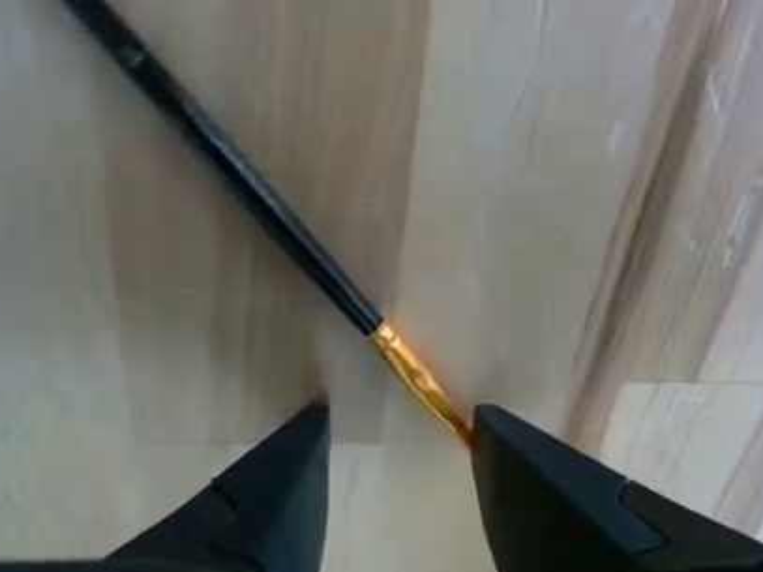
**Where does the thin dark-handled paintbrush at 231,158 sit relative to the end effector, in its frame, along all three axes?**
0.026 m left, 0.049 m up and 0.015 m back

